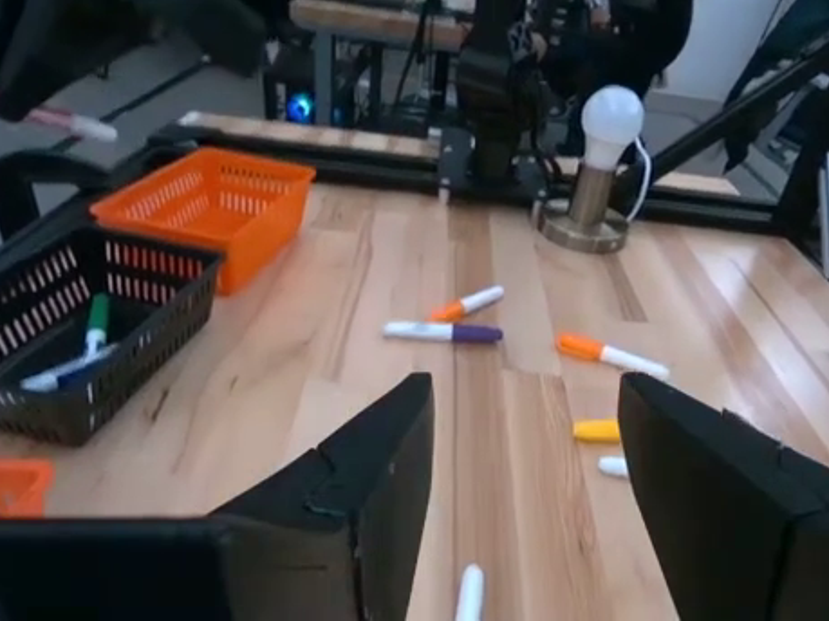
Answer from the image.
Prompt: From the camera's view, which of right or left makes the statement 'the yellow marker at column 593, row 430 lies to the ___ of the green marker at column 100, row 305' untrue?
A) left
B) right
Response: A

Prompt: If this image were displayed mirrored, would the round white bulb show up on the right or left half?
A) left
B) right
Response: A

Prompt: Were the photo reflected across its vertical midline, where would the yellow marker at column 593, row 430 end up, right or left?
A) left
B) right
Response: A

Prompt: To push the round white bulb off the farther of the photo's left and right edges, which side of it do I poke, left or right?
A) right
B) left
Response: A

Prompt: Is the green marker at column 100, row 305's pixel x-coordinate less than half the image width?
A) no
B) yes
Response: B

